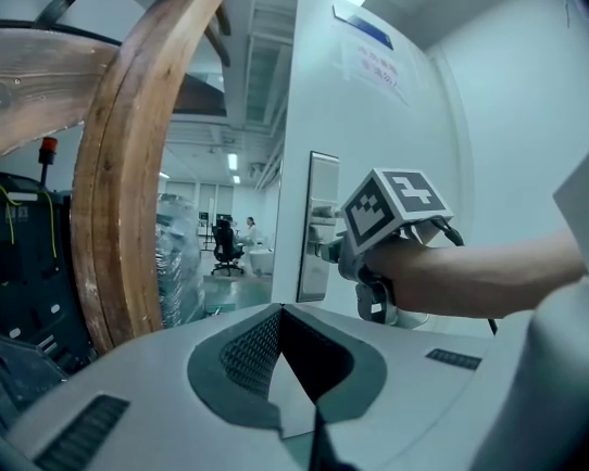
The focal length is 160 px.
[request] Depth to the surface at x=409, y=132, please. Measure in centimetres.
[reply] 41.6 centimetres
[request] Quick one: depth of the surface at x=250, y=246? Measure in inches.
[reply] 137.8 inches
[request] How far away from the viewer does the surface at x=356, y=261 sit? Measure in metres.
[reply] 0.173 metres
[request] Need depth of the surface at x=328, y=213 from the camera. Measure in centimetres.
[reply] 33.5 centimetres
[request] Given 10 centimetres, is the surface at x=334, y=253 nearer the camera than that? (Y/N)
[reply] N
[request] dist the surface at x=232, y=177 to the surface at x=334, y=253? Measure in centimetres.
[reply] 349.3 centimetres
